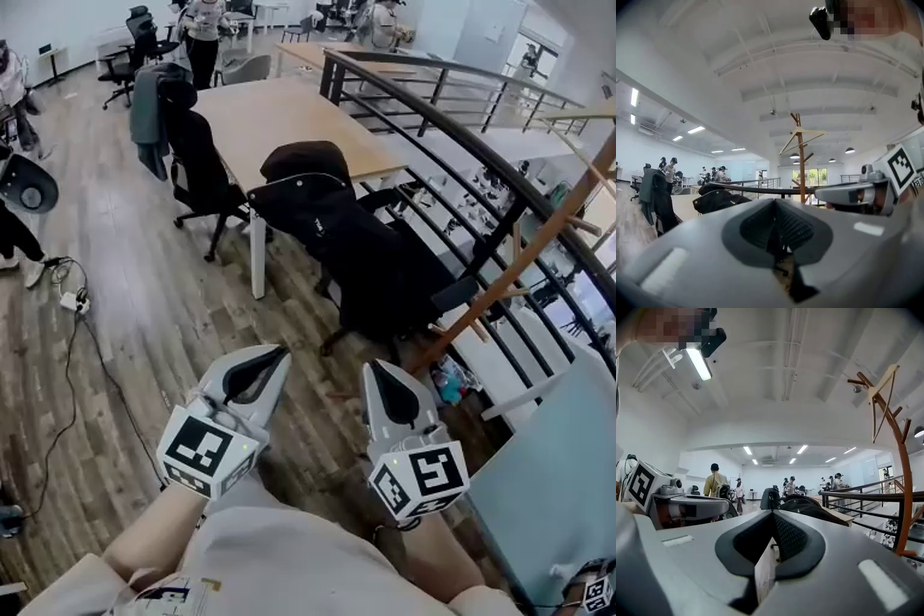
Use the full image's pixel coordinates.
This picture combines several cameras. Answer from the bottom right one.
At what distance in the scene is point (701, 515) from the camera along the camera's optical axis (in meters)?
0.12

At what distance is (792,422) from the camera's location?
2168 millimetres

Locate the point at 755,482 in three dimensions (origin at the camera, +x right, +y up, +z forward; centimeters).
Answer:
(-95.5, -130.0, 576.5)

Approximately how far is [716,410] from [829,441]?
3.30 m

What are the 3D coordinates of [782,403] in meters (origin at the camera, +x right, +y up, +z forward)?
(0.336, 1.649, 2.305)

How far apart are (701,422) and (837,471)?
306.29 inches

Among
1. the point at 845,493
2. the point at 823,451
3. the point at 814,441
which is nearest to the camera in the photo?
the point at 845,493

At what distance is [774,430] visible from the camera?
2.12 meters

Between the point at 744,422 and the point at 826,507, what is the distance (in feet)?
8.82

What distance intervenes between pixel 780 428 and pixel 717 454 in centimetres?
363.1

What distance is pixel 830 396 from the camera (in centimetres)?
213.6

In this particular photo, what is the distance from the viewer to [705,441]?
83.08 inches

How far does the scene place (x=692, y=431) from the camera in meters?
2.21

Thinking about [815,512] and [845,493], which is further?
[845,493]

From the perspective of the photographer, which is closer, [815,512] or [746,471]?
[815,512]

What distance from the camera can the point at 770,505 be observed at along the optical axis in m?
1.27

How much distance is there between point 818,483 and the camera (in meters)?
5.56
